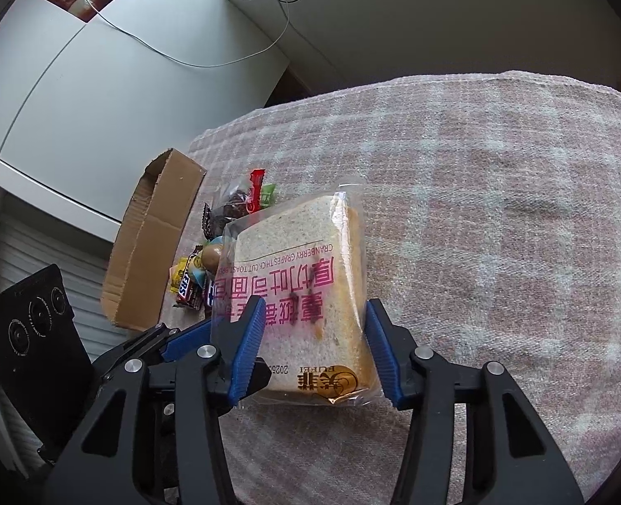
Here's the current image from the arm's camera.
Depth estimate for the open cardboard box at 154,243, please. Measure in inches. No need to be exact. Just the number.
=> 11
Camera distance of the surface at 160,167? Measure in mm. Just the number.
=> 366
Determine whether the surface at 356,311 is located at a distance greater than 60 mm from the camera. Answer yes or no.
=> Yes
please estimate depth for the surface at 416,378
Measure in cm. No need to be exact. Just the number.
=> 7
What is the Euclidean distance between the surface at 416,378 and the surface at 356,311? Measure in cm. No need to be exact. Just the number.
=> 4
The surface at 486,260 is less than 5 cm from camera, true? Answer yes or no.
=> No
